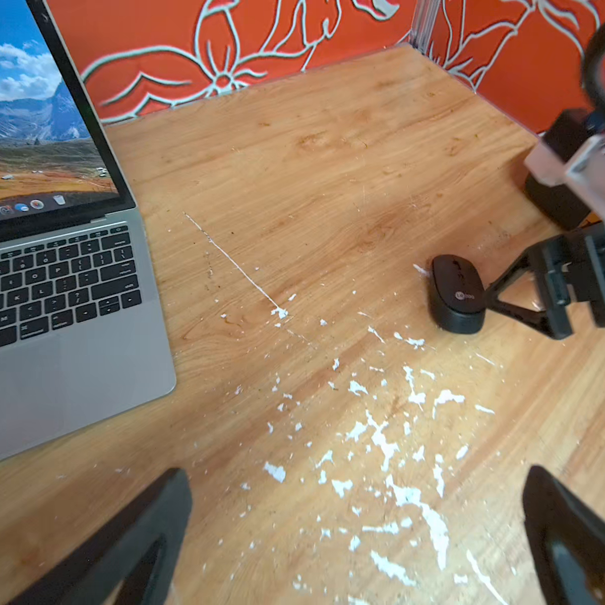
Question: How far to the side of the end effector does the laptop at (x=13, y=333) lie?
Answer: 30.0 centimetres to the left

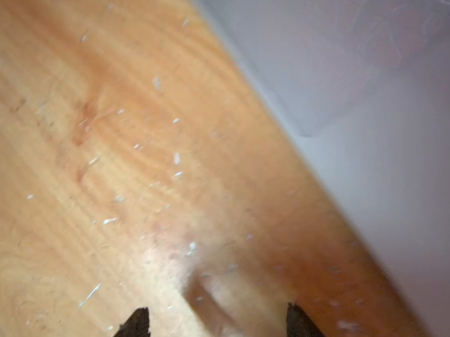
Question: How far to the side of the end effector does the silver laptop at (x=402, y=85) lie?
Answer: 6.6 centimetres to the right

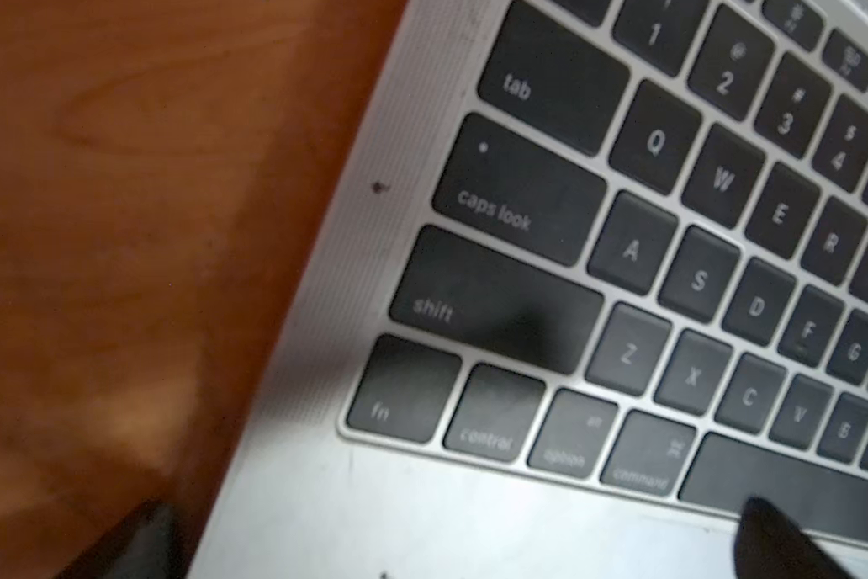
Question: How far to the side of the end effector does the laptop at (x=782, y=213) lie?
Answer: 7.3 centimetres to the right

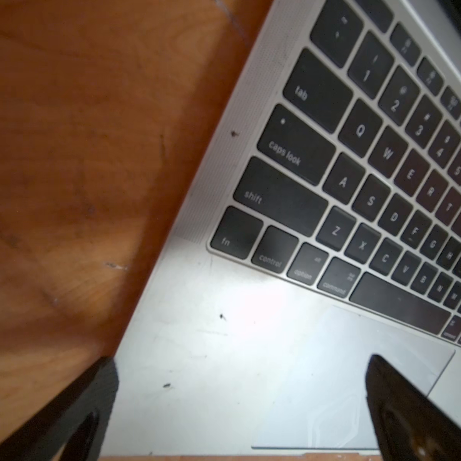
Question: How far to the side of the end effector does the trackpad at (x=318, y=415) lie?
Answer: 4.8 centimetres to the right

